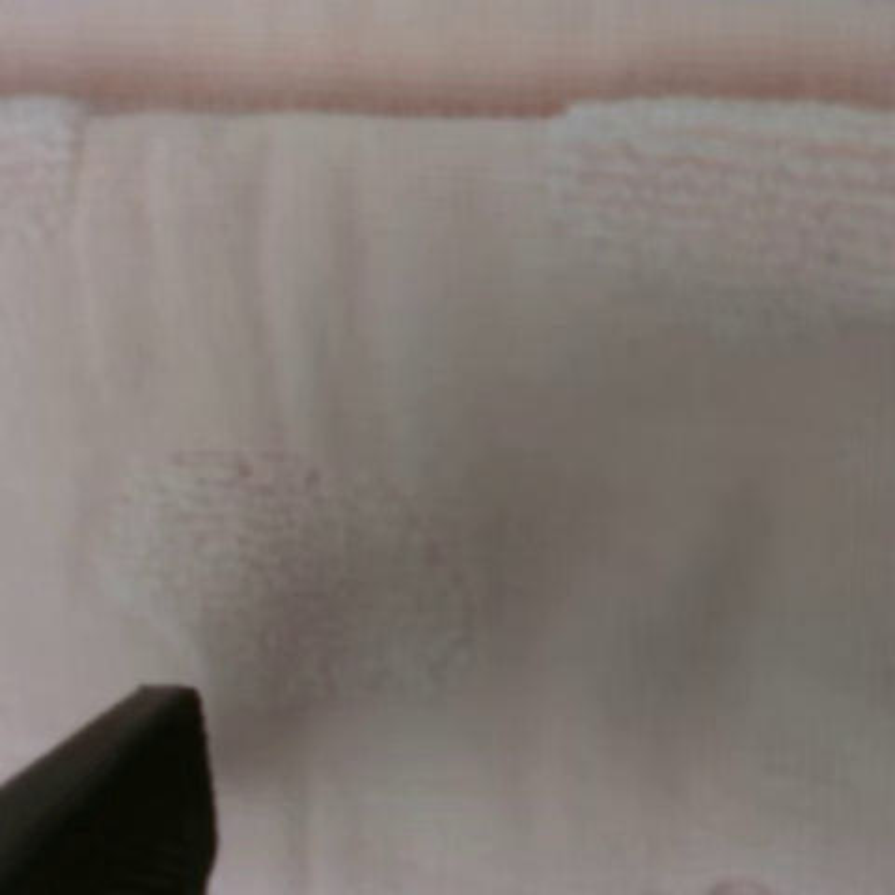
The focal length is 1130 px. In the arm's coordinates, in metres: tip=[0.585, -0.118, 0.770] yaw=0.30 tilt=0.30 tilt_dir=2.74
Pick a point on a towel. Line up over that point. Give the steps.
Towel: at (636, 495)
Going straight down, the gripper lands at: (624, 733)
Offset right in the image ≈ 0.002 m
Offset up in the image ≈ 0.026 m
Image right, in the arm's axes = (cos(yaw), sin(yaw)) = (cos(0.30), sin(0.30)) = (0.955, 0.296)
Image up, in the arm's axes = (-sin(yaw), cos(yaw)) = (-0.296, 0.955)
Move = offset right * image right + offset up * image up = 0.002 * (0.955, 0.296) + 0.026 * (-0.296, 0.955) = (-0.006, 0.025) m
Target = tip + move = (0.585, -0.118) + (-0.006, 0.025) = (0.579, -0.093) m
Distance to move = sqrt((-0.006)^2 + 0.025^2) = 0.026 m
Already lined up (within 0.02 m)? 0.026 >= 0.02, so no
